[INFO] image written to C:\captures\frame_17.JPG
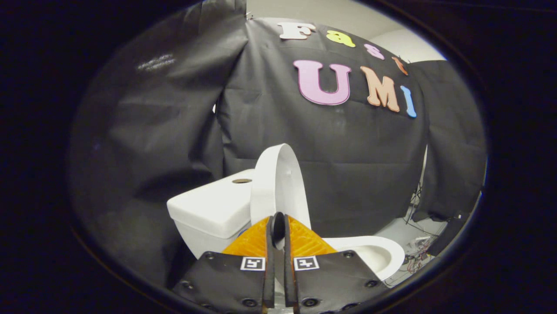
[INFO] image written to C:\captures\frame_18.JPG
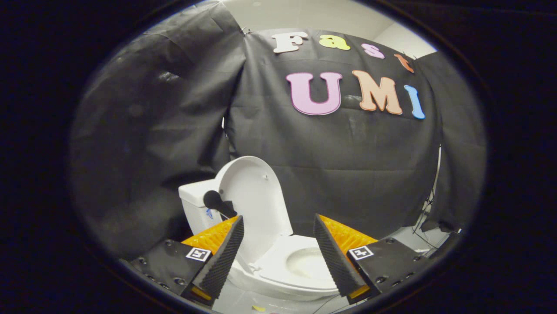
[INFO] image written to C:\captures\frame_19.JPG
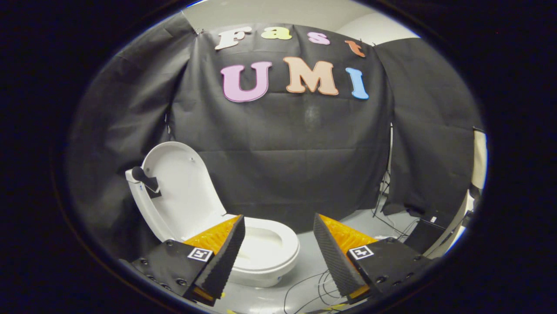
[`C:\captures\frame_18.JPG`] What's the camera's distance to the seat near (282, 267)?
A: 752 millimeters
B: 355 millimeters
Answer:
B
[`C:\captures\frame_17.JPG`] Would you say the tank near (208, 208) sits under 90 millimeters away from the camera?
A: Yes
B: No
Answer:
B
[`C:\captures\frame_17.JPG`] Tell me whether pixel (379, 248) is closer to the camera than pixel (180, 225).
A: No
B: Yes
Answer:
A
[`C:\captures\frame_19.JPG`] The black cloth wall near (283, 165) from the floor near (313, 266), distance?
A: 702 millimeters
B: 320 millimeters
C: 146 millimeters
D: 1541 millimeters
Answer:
A
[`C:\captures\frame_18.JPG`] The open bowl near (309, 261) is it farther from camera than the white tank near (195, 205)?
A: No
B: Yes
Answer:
B
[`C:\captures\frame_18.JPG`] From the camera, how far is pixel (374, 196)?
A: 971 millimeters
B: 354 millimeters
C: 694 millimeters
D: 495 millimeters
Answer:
C
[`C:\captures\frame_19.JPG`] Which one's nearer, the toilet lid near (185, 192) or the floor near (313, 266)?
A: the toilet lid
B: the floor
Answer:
A
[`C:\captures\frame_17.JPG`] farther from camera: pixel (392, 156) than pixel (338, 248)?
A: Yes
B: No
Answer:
A
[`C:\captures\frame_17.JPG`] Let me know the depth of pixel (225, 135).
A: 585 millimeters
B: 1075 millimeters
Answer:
A
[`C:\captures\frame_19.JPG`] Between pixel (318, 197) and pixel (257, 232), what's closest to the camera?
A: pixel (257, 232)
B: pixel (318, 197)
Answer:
A
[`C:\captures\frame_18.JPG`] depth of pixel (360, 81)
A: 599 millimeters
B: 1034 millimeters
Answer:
A
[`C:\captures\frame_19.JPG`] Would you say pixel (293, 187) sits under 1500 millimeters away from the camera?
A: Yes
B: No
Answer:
A
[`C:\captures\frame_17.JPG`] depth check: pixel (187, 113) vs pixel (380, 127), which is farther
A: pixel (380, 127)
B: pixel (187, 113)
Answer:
A
